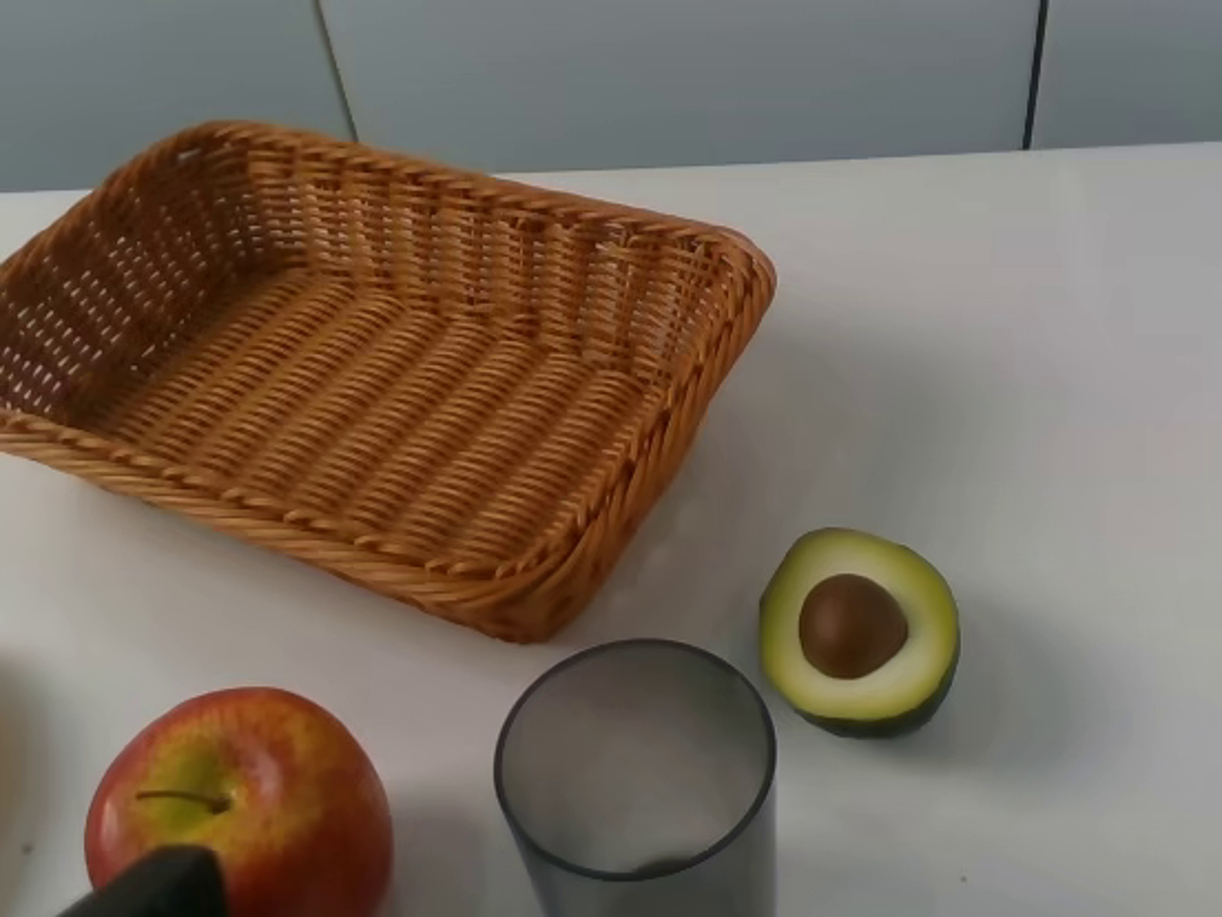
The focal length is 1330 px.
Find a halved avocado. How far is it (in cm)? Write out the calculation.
Pixel: (862, 630)
Opposite edges: (766, 588), (952, 681)
Apparent span = sqrt((952 - 766)^2 + (681 - 588)^2) = 208 px
Actual span ≈ 6.9 cm
Distance from the camera = focal length * actual span / apparent span = 1330 * 6.9 / 208 = 44.1 cm
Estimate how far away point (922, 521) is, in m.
0.50
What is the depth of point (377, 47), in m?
0.80
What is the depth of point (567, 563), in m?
0.41
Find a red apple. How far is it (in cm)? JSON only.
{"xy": [237, 825], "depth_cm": 35.6}
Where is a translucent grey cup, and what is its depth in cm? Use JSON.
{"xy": [640, 814], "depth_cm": 40.2}
